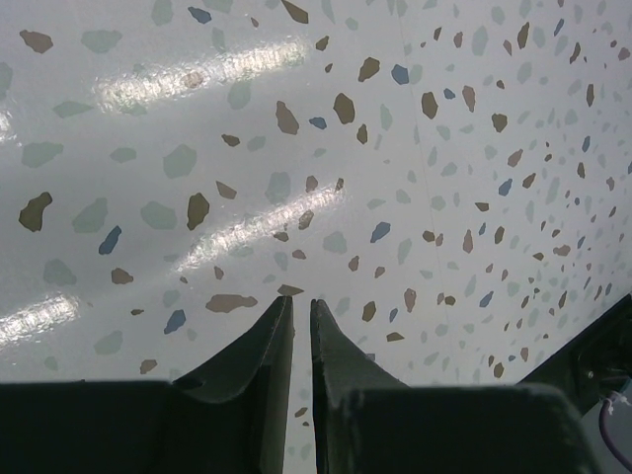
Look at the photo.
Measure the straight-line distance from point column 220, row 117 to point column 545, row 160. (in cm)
The estimated distance from point column 545, row 160 to point column 220, row 117 is 29.6 centimeters.

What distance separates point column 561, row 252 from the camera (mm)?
Point column 561, row 252 sits 396 millimeters from the camera.

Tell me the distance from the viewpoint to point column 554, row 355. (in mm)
Relative to the camera, point column 554, row 355 sits at a depth of 432 millimeters.

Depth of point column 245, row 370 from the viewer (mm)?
From where the picture was taken, point column 245, row 370 is about 82 millimeters away.

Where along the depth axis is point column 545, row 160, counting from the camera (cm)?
The z-distance from the camera to point column 545, row 160 is 35.0 centimeters.

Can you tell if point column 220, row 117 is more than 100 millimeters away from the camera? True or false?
true

